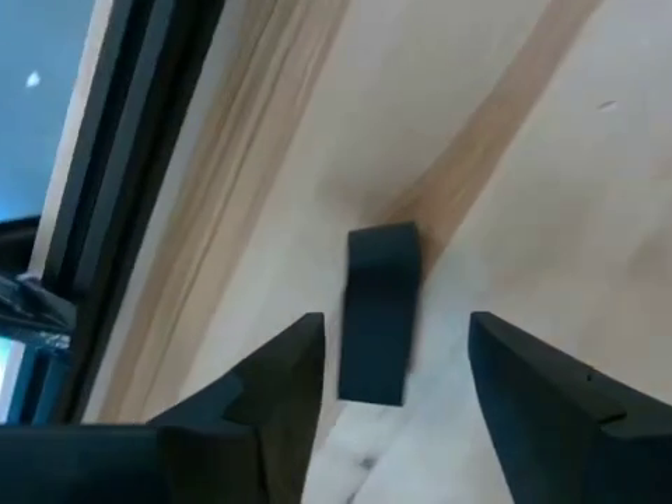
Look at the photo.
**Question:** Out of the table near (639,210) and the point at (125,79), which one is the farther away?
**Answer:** The point at (125,79)

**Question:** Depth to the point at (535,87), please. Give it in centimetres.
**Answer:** Approximately 11.6 cm

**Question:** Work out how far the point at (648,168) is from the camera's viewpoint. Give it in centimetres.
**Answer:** Approximately 11.1 cm

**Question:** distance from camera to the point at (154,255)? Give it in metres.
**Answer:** Approximately 0.171 m

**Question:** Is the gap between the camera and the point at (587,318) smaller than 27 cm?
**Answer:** Yes

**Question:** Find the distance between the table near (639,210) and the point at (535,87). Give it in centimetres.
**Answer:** Approximately 4.2 cm

